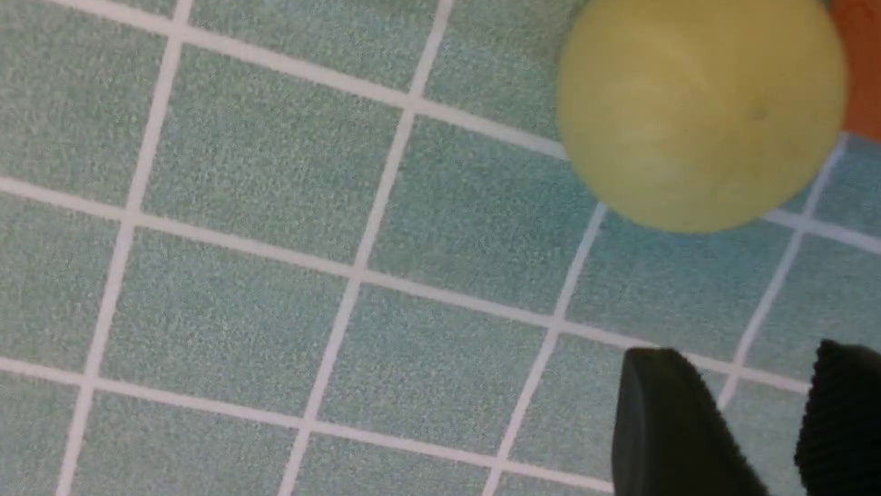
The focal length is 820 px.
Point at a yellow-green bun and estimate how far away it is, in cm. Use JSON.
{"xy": [704, 74], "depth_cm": 15.0}
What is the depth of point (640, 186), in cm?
16.2
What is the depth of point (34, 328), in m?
0.175
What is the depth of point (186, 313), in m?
0.179
